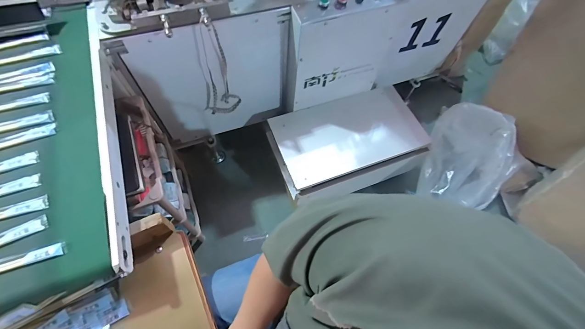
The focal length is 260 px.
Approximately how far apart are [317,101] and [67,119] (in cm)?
77.3

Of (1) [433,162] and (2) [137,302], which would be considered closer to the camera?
(2) [137,302]

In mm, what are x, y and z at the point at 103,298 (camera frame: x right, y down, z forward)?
(-346, 244, 480)

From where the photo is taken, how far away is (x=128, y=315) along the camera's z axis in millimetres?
477

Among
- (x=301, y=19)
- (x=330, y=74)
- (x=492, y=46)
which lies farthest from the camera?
(x=492, y=46)

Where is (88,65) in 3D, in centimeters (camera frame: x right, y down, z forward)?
(-46.0, -22.3, 59.3)

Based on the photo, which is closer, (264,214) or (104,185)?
(104,185)

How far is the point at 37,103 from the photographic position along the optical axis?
0.536m

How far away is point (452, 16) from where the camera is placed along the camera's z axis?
41.29 inches

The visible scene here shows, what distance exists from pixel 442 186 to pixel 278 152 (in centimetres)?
66.8

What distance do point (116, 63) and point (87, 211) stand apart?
0.425 m

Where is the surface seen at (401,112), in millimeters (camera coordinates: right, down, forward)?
(460, -220, 1110)

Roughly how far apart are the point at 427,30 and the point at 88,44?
1142 millimetres

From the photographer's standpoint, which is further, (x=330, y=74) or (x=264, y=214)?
(x=264, y=214)

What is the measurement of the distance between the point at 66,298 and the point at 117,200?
7.65 inches

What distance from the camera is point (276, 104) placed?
107.9 centimetres

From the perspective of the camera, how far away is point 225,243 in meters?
1.024

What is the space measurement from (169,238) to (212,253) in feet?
1.575

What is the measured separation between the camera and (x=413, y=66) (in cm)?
120.5

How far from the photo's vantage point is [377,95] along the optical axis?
1.174m

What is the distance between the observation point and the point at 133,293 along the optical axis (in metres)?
0.496

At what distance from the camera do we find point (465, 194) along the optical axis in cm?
93.1

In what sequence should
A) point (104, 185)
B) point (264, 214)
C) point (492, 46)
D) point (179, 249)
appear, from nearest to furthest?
point (104, 185) → point (179, 249) → point (264, 214) → point (492, 46)
